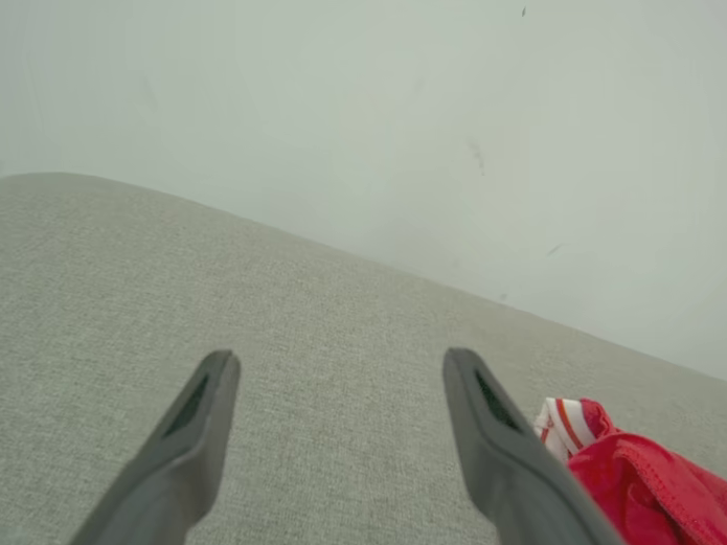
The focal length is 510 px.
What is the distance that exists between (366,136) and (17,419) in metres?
0.564

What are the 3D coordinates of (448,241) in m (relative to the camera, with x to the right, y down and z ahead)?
(0.120, -0.043, 0.737)

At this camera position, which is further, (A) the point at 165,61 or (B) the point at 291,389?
(A) the point at 165,61

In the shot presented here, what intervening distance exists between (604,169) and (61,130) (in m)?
0.735

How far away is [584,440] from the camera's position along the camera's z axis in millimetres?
249

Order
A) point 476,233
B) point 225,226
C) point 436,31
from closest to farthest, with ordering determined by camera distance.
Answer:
point 225,226, point 436,31, point 476,233

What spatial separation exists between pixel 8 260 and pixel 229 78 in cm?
44.1

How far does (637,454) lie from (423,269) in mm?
552

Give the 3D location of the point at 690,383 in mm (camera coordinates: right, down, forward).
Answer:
(290, 99, 454)

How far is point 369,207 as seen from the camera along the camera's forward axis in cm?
72.0

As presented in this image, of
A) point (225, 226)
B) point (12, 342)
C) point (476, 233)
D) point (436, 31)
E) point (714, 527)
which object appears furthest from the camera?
point (476, 233)

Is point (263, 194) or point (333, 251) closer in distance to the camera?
point (333, 251)

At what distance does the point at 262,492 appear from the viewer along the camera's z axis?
198 mm

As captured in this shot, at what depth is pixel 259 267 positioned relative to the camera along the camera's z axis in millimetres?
368

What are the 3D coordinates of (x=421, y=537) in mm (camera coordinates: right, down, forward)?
(25, 111, 205)

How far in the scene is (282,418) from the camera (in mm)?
236

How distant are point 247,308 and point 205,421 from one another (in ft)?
0.779

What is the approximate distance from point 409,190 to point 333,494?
54.6 centimetres

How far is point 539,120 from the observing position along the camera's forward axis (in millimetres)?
676

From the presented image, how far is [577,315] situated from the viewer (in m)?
0.779

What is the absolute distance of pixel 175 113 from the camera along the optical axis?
676 millimetres

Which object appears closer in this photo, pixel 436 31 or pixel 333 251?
pixel 333 251

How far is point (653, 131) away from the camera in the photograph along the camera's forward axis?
682mm
